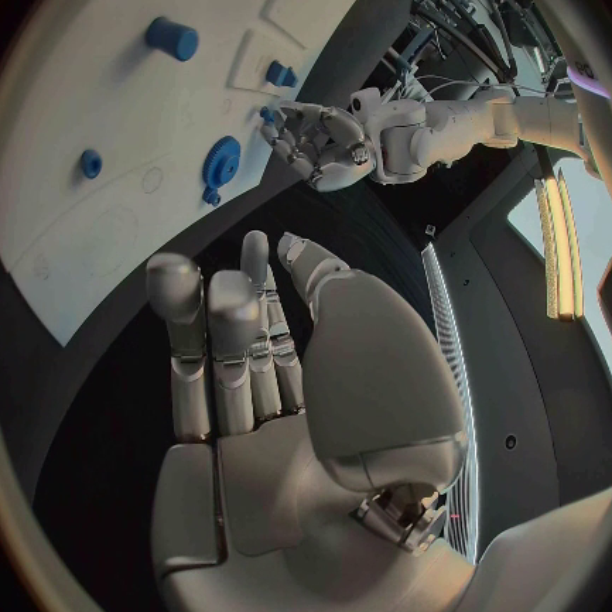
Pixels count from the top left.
- which is nearer, pixel (x=472, y=351) or pixel (x=296, y=156)
- pixel (x=296, y=156)
- Let me know whether pixel (x=430, y=187) is farther from the camera than 0.9 m.
- yes
- Which object, pixel (x=231, y=116) or pixel (x=412, y=257), has more distance to the camera?
- pixel (x=412, y=257)
